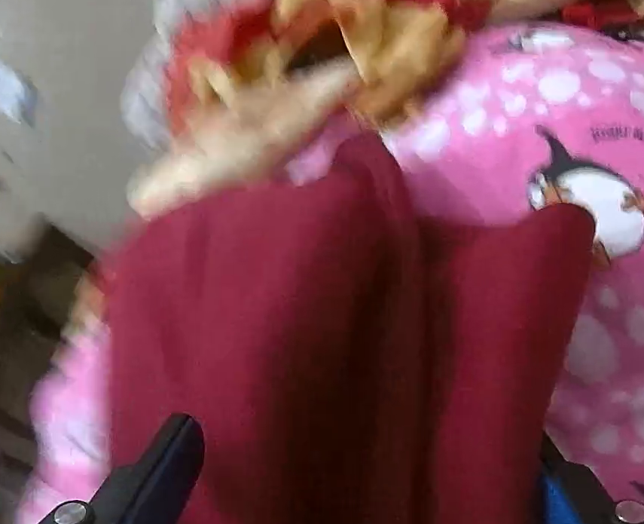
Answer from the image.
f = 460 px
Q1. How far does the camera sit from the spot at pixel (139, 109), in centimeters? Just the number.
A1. 95.2

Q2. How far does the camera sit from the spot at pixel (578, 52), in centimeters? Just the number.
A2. 17.4

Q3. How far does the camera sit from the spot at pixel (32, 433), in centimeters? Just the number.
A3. 135.8

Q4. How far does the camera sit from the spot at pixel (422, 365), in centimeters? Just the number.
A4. 11.9

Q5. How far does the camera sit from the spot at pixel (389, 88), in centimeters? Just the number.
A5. 23.6

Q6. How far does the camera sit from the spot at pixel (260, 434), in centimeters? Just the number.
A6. 10.5

